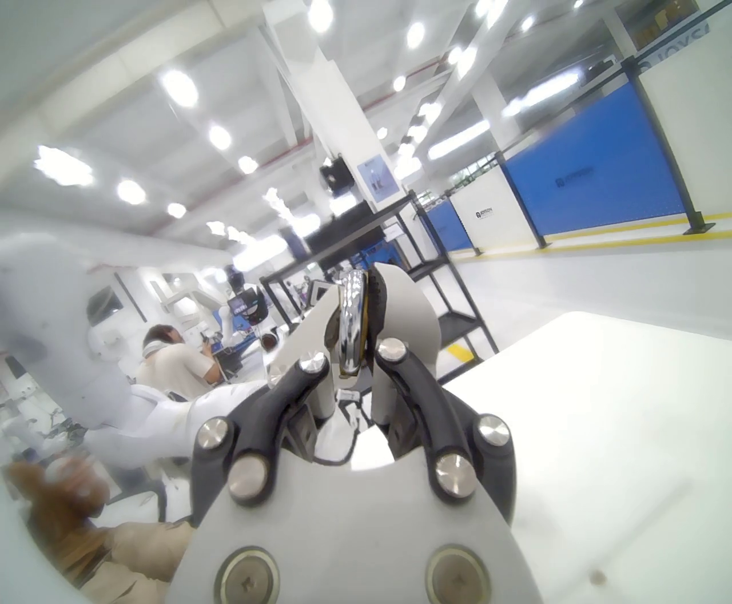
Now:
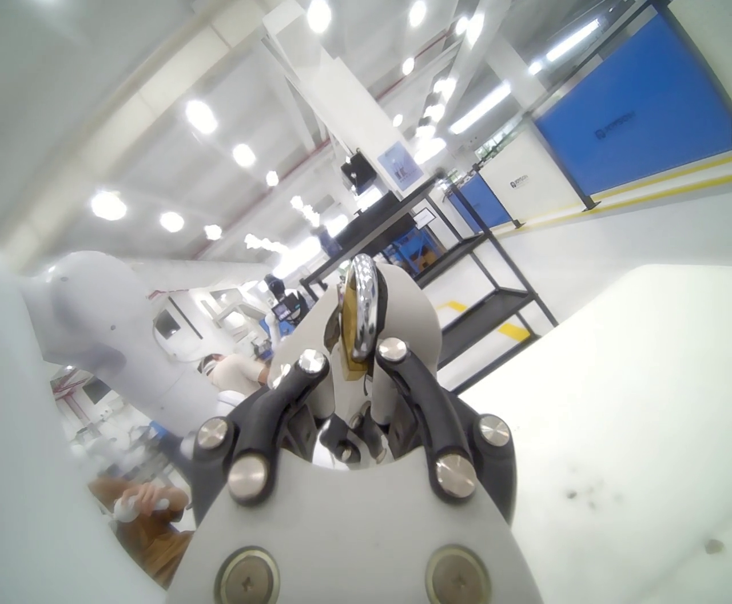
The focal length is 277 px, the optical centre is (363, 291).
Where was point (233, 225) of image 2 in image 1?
[198, 206]
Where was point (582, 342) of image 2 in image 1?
[511, 374]
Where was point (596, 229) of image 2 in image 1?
[544, 267]
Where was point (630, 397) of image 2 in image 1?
[542, 430]
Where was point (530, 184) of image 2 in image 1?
[493, 217]
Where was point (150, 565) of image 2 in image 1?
[61, 560]
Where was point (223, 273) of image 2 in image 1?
[180, 255]
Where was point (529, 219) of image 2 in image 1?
[488, 249]
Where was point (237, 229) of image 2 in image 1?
[202, 212]
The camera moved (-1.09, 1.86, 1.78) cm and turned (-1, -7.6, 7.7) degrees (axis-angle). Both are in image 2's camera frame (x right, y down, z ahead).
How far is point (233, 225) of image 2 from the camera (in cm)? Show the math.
Match in image 1: (198, 206)
Lens distortion: small
Corrected for the turn = (198, 206) rotated by (1, 7.6, -7.7) degrees = (234, 226)
Shift in x = 234 − 233 = 1 px, too small to triangulate
Depth by eye ≈ 550.6 cm
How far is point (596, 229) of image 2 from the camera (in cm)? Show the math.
Match in image 1: (544, 267)
Lens distortion: too large to triangulate
Depth by eye ≈ 216.6 cm
